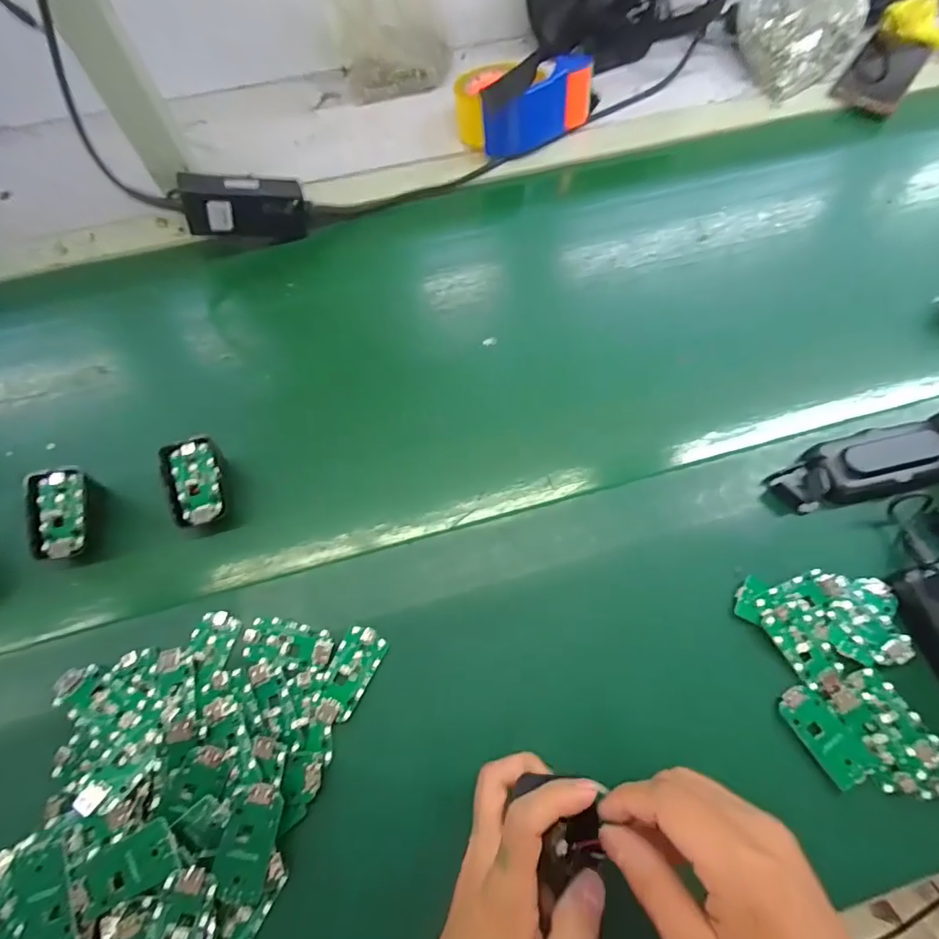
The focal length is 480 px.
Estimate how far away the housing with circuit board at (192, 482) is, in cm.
38.5
